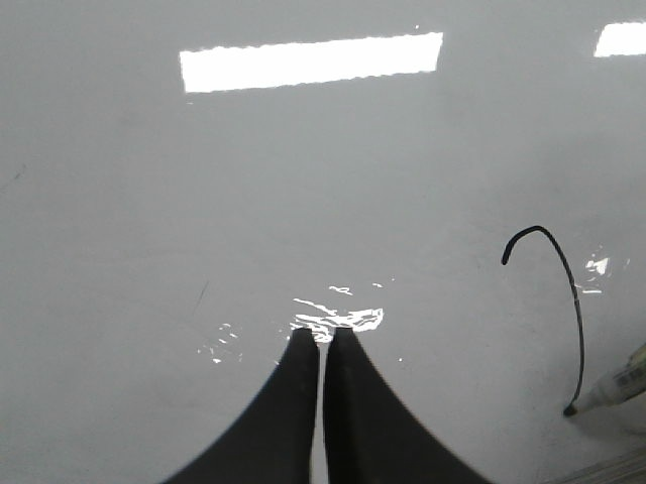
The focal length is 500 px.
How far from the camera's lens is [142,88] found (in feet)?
0.866

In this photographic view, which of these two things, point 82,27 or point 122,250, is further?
point 82,27

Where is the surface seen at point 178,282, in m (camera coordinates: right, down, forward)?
(-0.070, 0.030, 0.242)

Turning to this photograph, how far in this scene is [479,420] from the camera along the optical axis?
0.261 meters

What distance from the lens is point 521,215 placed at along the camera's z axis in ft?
0.982

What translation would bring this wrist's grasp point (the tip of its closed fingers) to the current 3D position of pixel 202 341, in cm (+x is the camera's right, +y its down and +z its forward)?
(-5.7, 2.4, 12.1)

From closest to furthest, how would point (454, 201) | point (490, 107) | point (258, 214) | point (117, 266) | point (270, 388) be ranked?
point (270, 388) < point (117, 266) < point (258, 214) < point (454, 201) < point (490, 107)

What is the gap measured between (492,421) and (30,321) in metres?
0.229

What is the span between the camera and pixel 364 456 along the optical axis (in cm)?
6.7

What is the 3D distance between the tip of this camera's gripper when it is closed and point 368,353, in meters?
0.145

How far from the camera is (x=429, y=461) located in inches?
2.63

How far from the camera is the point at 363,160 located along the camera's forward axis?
0.928ft

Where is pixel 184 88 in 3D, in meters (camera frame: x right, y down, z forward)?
(-0.075, -0.072, 0.269)

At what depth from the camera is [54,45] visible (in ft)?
0.854

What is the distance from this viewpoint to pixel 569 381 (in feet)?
0.917

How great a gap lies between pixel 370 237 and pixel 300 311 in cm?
5.6

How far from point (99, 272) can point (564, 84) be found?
30.4 cm

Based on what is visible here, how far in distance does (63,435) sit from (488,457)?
20.2 centimetres

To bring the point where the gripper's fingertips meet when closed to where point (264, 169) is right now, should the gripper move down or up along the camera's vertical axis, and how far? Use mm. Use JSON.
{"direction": "up", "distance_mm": 61}

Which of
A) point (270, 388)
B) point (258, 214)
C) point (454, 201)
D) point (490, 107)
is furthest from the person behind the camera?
point (490, 107)

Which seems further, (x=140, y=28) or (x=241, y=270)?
(x=140, y=28)

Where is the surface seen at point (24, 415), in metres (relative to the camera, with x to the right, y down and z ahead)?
(-0.127, 0.082, 0.213)

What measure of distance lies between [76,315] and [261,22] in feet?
0.613

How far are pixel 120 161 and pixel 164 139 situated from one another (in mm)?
24

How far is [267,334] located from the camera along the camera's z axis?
246mm

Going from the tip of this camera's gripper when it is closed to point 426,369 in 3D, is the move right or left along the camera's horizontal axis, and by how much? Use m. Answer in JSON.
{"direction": "right", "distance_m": 0.054}

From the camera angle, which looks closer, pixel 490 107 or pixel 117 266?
pixel 117 266
